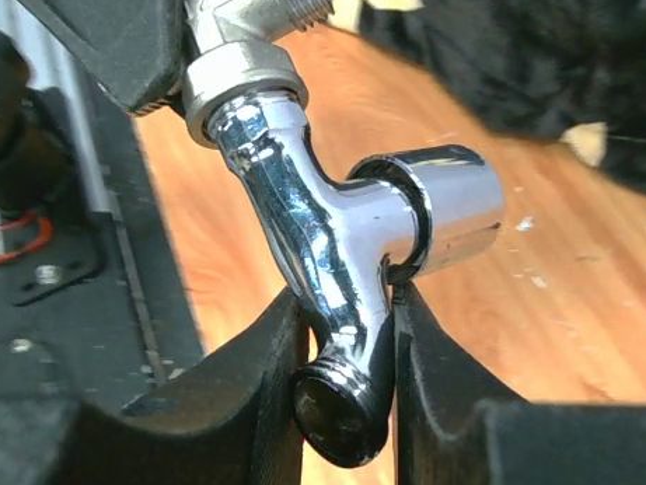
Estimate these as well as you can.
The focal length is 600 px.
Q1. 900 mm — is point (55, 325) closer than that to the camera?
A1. yep

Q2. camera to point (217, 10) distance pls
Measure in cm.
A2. 11.9 cm

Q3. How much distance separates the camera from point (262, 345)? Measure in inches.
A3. 4.0 in

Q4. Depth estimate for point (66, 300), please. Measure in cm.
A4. 44.1 cm

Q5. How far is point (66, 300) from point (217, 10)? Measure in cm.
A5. 36.8 cm

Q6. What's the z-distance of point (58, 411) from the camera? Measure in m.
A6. 0.041 m

